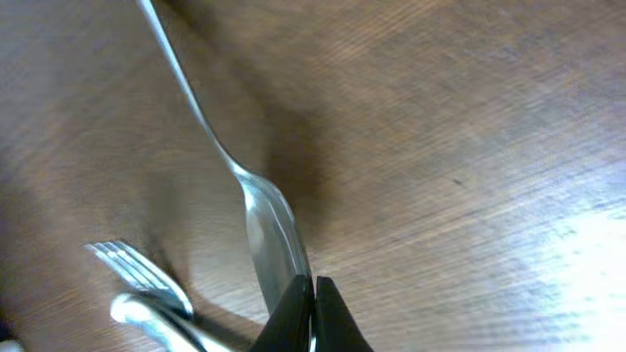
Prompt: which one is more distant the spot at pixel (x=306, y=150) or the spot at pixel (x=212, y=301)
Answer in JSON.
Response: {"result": "spot at pixel (x=212, y=301)"}

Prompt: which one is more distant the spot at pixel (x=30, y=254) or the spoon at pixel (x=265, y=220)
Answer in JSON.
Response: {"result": "spot at pixel (x=30, y=254)"}

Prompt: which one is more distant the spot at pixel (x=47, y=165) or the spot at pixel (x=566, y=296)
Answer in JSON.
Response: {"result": "spot at pixel (x=47, y=165)"}

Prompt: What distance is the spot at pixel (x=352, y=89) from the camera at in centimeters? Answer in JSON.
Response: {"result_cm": 11.0}

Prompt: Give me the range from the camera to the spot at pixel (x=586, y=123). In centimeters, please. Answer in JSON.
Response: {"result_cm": 9.4}

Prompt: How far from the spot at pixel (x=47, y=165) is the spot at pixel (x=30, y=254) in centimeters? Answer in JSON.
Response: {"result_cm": 5.9}

